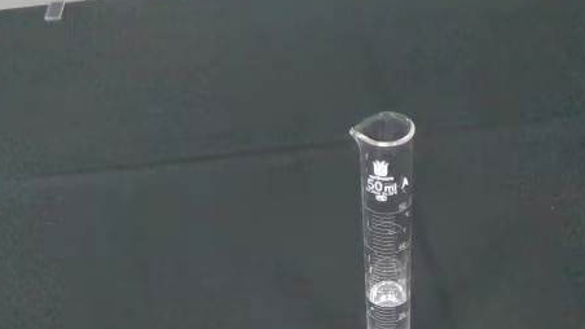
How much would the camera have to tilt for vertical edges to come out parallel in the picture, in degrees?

37°

